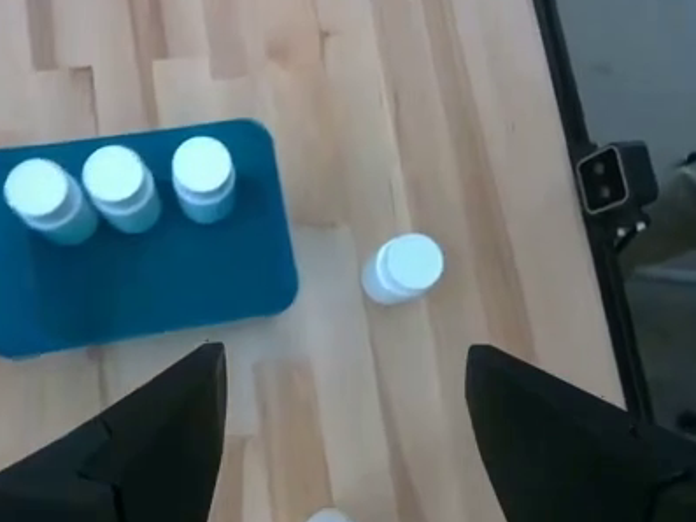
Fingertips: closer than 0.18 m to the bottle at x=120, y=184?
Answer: no
